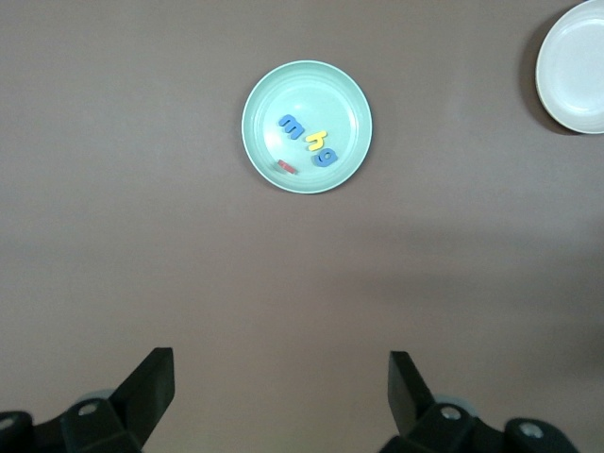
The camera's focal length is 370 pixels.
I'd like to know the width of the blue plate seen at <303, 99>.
About 19.9 cm across.
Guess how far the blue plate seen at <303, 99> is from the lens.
It's roughly 57.4 cm from the lens.
